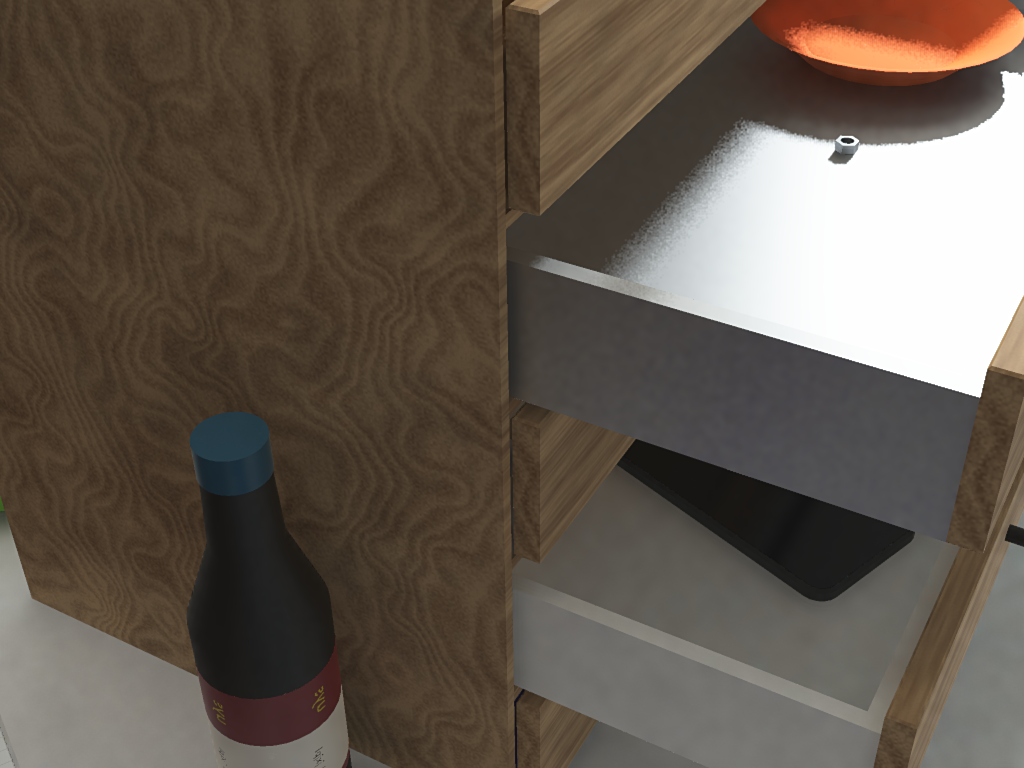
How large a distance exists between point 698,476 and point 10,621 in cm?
38.4

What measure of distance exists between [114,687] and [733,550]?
329mm

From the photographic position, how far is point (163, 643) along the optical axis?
2.448 ft

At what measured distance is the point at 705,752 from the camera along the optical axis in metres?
0.587

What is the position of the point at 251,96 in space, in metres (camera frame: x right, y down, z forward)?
(-0.091, -0.101, 0.498)

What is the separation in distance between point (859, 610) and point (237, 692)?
0.284m

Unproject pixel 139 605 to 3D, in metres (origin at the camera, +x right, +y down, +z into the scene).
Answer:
(-0.193, 0.115, 0.737)

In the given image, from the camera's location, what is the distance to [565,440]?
0.556 metres

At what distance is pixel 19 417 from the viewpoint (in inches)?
27.33

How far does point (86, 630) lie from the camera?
2.539 ft

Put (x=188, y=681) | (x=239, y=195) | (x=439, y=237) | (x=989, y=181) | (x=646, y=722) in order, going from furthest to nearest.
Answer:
(x=188, y=681), (x=989, y=181), (x=646, y=722), (x=239, y=195), (x=439, y=237)

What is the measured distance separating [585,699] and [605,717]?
12 mm

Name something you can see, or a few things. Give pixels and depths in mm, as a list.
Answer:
- plate (892, 36): 767 mm
- nut (846, 145): 667 mm

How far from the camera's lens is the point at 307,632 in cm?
58.1

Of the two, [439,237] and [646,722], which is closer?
[439,237]

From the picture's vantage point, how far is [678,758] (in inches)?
27.61

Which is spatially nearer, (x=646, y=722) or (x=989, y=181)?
(x=646, y=722)

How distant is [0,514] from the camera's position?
84.9 cm
